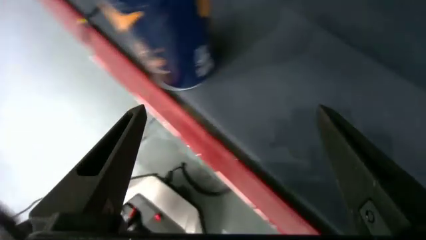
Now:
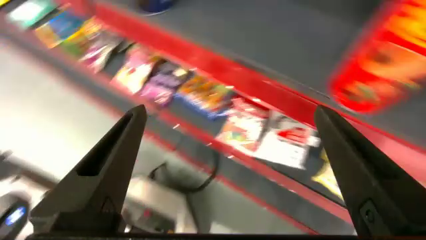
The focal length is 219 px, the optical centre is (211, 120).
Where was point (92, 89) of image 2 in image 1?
hidden
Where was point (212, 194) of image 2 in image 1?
[227, 203]
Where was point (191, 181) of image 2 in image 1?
[207, 185]
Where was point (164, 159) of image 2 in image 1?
[183, 154]
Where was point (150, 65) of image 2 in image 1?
hidden
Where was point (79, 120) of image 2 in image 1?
[103, 96]
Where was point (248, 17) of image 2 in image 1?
hidden
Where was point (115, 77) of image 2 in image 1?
hidden
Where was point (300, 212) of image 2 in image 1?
out of view
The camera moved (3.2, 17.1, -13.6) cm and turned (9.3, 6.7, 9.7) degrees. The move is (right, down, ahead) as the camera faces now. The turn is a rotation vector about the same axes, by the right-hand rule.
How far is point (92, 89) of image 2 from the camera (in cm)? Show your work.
Match in image 1: hidden, so can't triangulate
Estimated depth ~ 124.5 cm
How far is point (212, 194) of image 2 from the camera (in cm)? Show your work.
Match in image 1: (227, 203)
Lens distortion: small
Corrected for the turn = (227, 203) rotated by (-9.3, -6.7, -9.7) degrees = (220, 244)
Shift in y = 244 - 194 = 50 px
Pixels from centre = 244 - 120 = 124 px
Depth = (focal length * move down - pixels from centre * move ahead) / shift = (219 * 17.1 - 124 * (-13.6)) / 50 = (3744.9 - (-1686.4)) / 50 = 5431.3 / 50 = 108.6 cm
